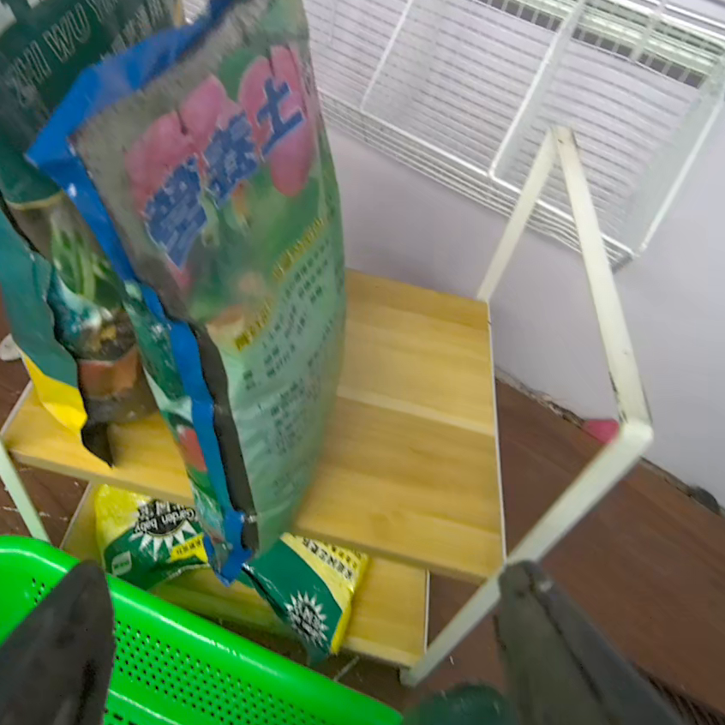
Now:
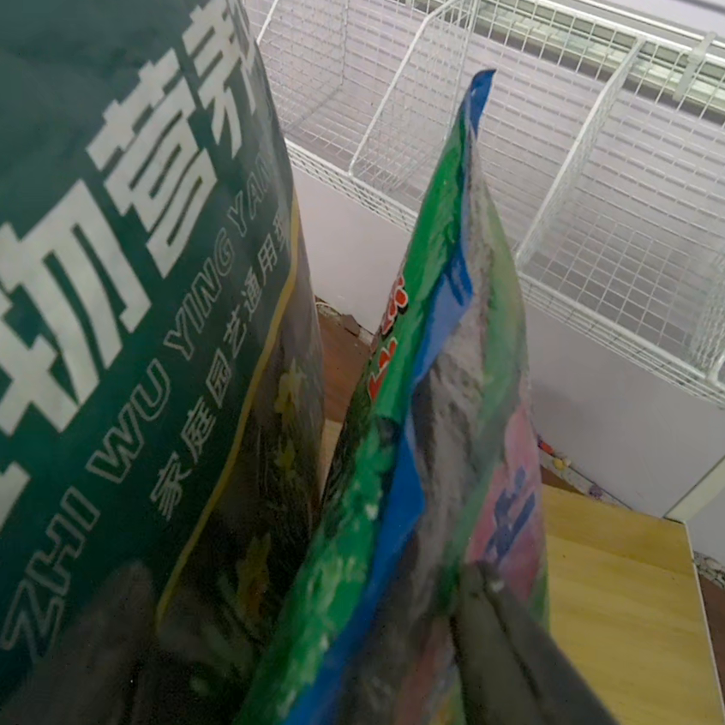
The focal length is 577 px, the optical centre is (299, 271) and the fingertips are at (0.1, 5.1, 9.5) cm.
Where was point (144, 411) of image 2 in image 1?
[75, 32]
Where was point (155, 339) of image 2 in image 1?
out of view
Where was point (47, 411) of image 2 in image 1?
out of view
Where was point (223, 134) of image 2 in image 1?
out of view
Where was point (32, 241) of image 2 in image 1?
out of view
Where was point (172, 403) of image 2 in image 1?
[92, 40]
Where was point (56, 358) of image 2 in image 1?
out of view
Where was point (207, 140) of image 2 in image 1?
out of view
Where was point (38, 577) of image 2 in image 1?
[25, 73]
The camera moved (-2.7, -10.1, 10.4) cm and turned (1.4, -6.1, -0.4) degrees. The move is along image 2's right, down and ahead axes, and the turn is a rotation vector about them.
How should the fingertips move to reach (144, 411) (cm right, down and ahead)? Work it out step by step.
In image 1: (75, 32)
Lens distortion: small, but non-square pixels can throw off triangulation
Depth by eye ≈ 11.2 cm
Right of the camera ≈ -3.0 cm
Down from the camera ≈ 2.5 cm
From the fingertips = (right, down, depth) - fingertips = (-3.0, 2.5, 11.2) - (0.1, 5.1, 9.5) = (-3.1, -2.6, 1.7) cm
Would closing now pinch that exact spot? no
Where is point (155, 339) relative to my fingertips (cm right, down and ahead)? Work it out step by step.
In image 1: out of view, so can't triangulate
Depth by eye ≈ 11.4 cm
Right of the camera = (x - centre x) * depth / focal length = (155 - 299) * 11.4 / 577 = -2.8 cm
Down from the camera = (y - centre y) * depth / focal length = (339 - 271) * 11.4 / 577 = 1.3 cm
From the fingertips = (right, down, depth) - fingertips = (-2.8, 1.3, 11.4) - (0.1, 5.1, 9.5) = (-2.9, -3.8, 1.9) cm
Would closing now pinch that exact spot? no
